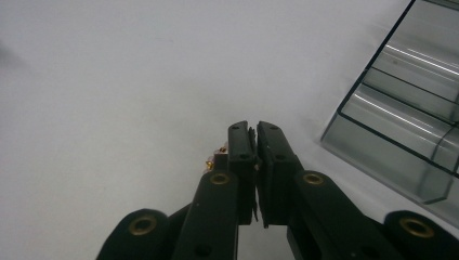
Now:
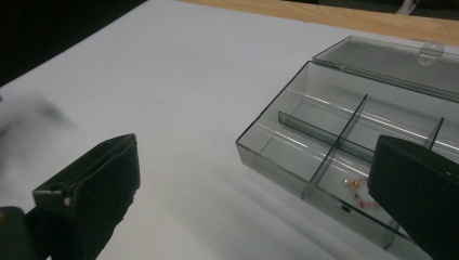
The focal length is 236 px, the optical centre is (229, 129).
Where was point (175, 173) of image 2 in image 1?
[208, 150]
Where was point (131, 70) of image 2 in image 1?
out of view
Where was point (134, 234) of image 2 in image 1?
hidden
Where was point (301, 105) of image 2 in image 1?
[380, 62]
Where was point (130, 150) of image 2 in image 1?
on the gripper
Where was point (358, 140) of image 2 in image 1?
out of view
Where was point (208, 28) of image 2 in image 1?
out of view
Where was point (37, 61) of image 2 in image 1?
out of view
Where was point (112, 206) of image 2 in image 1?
on the gripper
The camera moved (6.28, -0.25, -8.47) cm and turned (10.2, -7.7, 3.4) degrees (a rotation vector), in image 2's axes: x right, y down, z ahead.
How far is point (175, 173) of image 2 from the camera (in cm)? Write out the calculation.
Match in image 1: (208, 150)
Lens distortion: small
Corrected for the turn = (208, 150) rotated by (-10.2, 7.7, -3.4) degrees = (242, 194)
Parallax in x = 242 - 175 = 67 px
Pixels from centre = 242 - 229 = 13 px
Depth = (focal length * move right - pixels from centre * move ahead) / parallax = (236 * 6.28 - 13 * (-8.47)) / 67 = (1482.08 - (-110.11)) / 67 = 1592.19 / 67 = 23.8 cm
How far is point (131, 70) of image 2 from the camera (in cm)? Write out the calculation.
Match in image 1: out of view, so can't triangulate
Depth by eye ~ 38.2 cm
